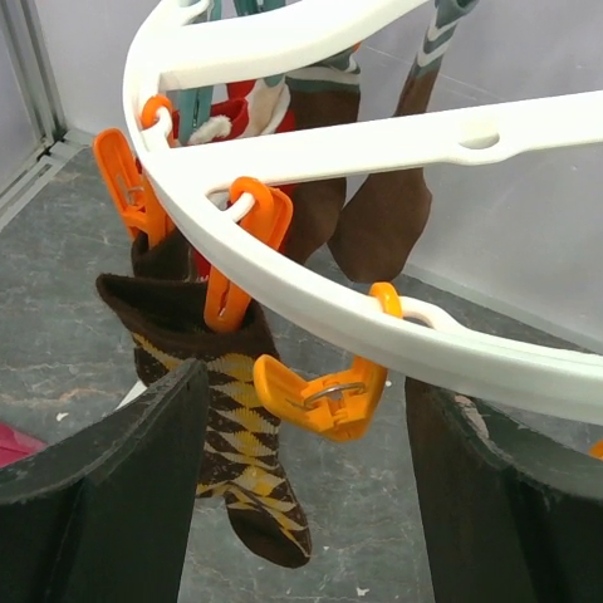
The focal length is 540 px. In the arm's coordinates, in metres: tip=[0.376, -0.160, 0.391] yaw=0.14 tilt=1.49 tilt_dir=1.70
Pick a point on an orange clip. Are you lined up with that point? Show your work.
Orange clip: at (328, 405)
Where the gripper would land, going straight down: (305, 371)
Error right in the picture ~ 0.007 m
Error up in the picture ~ -0.010 m
Picture right, in the arm's axes = (cos(yaw), sin(yaw)) = (cos(0.14), sin(0.14)) = (0.990, 0.140)
Picture up, in the arm's axes = (-sin(yaw), cos(yaw)) = (-0.140, 0.990)
Move = error right * picture right + error up * picture up = 0.007 * (0.990, 0.140) + (-0.010) * (-0.140, 0.990) = (0.008, -0.009) m
Goal = tip + move = (0.376, -0.160) + (0.008, -0.009) = (0.384, -0.169) m
Length of the move = sqrt(0.008**2 + (-0.009)**2) = 0.012 m
Lined up (within 0.02 m)? 0.012 < 0.02, so yes
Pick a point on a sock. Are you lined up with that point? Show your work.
Sock: at (184, 336)
Where the gripper would land, going straight down: (305, 371)
Error right in the picture ~ -0.038 m
Error up in the picture ~ 0.039 m
Picture right, in the arm's axes = (cos(yaw), sin(yaw)) = (cos(0.14), sin(0.14)) = (0.990, 0.140)
Picture up, in the arm's axes = (-sin(yaw), cos(yaw)) = (-0.140, 0.990)
Move = error right * picture right + error up * picture up = -0.038 * (0.990, 0.140) + 0.039 * (-0.140, 0.990) = (-0.043, 0.033) m
Goal = tip + move = (0.376, -0.160) + (-0.043, 0.033) = (0.333, -0.127) m
Length of the move = sqrt((-0.043)**2 + 0.033**2) = 0.054 m
Lined up (within 0.02 m)? 0.054 >= 0.02, so no
